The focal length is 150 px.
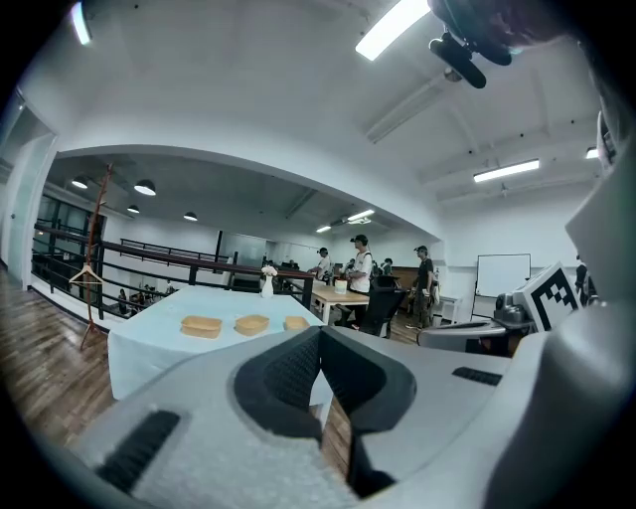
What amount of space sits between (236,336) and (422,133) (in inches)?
140.70

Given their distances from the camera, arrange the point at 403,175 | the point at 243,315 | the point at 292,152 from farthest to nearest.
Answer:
the point at 403,175 > the point at 292,152 > the point at 243,315

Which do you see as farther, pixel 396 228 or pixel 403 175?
pixel 396 228

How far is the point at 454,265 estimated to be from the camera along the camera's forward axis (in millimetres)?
2973

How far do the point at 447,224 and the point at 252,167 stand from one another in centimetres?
463.4

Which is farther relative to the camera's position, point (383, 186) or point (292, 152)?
point (383, 186)

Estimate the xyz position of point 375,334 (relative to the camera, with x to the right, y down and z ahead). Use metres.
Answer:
(0.576, 0.814, 1.338)

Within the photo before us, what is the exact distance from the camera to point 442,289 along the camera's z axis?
10.425ft

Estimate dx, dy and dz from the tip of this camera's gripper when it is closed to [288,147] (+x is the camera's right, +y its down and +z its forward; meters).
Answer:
(-0.367, -1.377, 1.531)

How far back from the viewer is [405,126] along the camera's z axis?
6.154 ft

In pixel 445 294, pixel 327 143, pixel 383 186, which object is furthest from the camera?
pixel 445 294

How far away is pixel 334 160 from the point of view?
192.9cm

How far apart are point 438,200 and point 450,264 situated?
1.72 metres

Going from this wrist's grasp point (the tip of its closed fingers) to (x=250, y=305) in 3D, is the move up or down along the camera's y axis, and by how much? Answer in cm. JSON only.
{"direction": "down", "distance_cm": 32.2}

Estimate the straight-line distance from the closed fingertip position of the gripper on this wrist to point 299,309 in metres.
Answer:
1.06

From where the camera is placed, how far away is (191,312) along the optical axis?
0.63 metres

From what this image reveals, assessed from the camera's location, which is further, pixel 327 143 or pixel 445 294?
pixel 445 294

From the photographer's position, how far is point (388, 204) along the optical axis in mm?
2330

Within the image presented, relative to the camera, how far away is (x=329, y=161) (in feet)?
6.19

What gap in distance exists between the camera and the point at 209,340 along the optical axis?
1.509 feet

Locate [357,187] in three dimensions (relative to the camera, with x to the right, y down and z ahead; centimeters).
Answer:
(58.1, -96.0, 204.9)

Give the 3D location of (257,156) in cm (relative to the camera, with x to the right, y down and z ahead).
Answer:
(-67.1, -109.3, 146.3)

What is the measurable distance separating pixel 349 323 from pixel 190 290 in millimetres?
1660

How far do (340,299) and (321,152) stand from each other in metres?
1.96

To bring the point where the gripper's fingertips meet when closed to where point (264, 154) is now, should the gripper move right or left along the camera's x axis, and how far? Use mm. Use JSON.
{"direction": "left", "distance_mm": 613}

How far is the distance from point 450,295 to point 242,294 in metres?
4.43

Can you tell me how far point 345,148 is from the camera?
6.730ft
